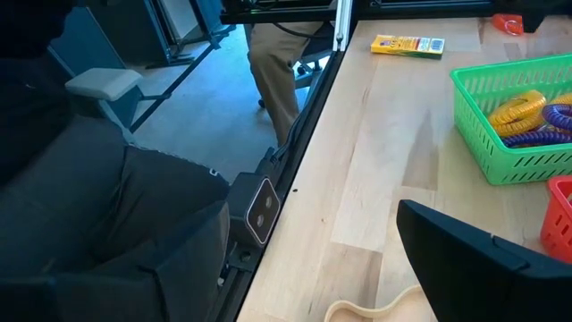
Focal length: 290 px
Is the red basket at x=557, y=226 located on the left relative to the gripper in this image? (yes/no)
no
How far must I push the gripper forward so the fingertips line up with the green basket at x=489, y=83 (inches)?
7.6 inches
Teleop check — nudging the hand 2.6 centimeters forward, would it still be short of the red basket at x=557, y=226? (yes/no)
yes
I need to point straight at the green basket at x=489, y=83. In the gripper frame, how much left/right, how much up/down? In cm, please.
right 18.2 centimeters, up 2.8 centimeters
